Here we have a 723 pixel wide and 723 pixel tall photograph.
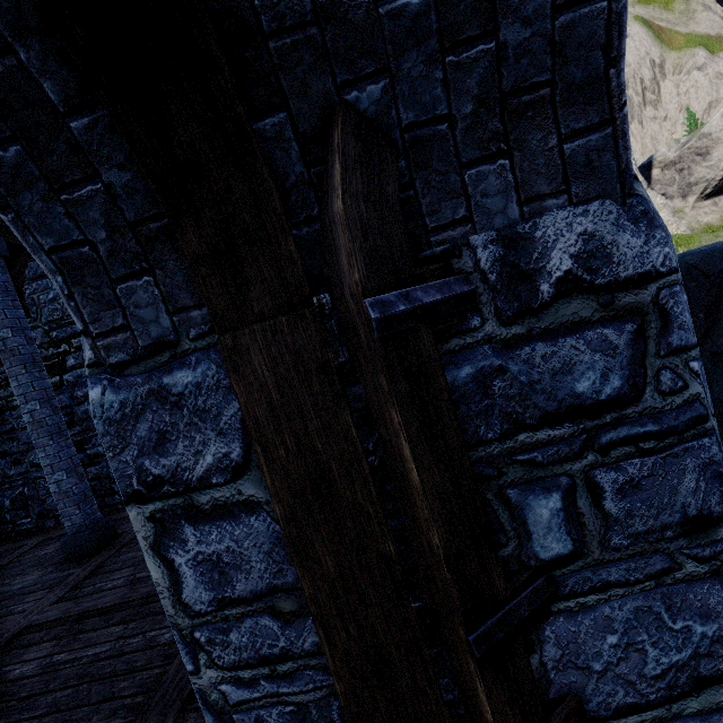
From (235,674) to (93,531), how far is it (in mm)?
6144

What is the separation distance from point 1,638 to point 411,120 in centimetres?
658

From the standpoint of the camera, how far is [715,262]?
179 centimetres

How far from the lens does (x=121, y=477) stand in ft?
4.97

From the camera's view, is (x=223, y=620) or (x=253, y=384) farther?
(x=223, y=620)

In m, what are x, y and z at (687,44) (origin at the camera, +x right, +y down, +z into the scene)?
(41.78, -40.62, 46.34)

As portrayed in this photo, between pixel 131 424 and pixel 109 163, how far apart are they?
96cm

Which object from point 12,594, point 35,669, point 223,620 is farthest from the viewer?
point 12,594

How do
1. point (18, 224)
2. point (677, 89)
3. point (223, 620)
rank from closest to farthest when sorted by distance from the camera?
point (18, 224) → point (223, 620) → point (677, 89)

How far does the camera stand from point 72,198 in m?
1.25

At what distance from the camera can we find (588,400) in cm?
132

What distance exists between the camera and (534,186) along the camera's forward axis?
1254 mm

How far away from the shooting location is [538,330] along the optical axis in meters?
1.31

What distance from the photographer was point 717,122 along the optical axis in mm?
31453

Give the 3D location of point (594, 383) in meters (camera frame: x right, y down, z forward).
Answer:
(0.85, 0.08, 1.32)

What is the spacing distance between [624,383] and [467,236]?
0.78 m

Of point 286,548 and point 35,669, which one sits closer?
point 286,548

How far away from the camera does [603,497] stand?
4.44 feet

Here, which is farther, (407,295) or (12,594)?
(12,594)

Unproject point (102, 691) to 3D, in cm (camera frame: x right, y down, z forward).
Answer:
(-211, 269, 294)

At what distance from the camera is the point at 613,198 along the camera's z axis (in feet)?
4.11

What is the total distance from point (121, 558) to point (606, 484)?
6588mm

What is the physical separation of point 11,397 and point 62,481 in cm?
459
